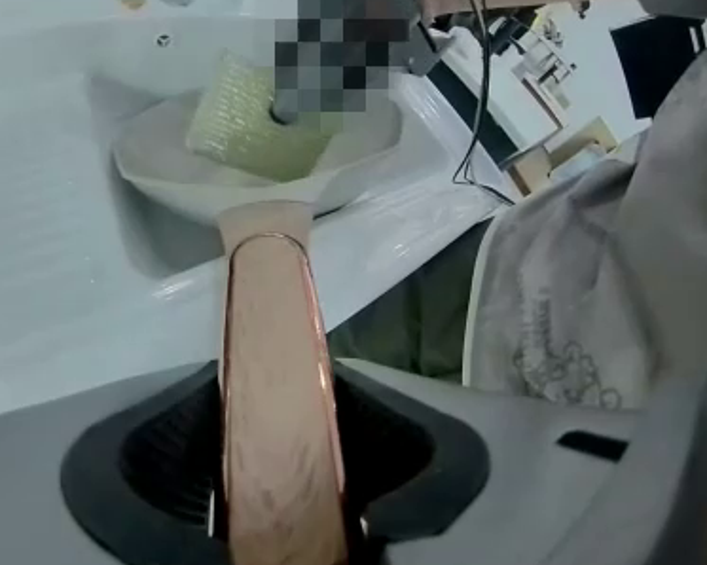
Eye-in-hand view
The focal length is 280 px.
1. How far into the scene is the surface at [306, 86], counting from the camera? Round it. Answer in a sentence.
Along the camera's viewing axis, the surface at [306, 86] is 0.17 meters out.
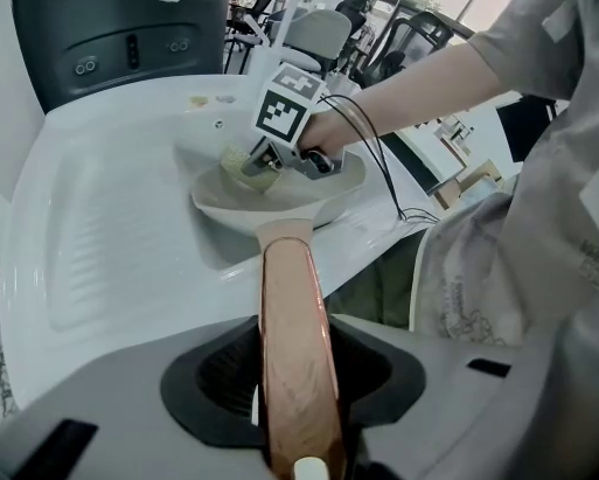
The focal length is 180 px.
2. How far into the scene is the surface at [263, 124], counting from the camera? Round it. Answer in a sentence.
Along the camera's viewing axis, the surface at [263, 124] is 0.19 meters out.
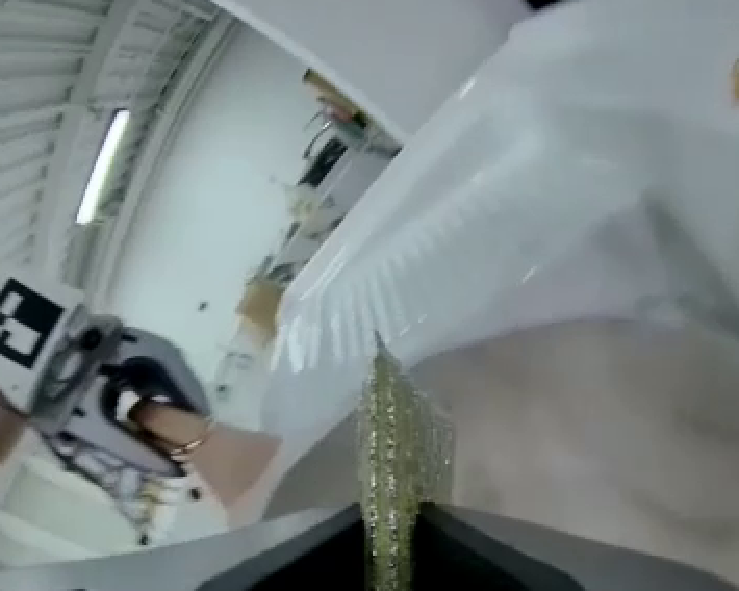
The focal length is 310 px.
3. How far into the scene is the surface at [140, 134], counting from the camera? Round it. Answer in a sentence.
Along the camera's viewing axis, the surface at [140, 134] is 3.17 meters out.
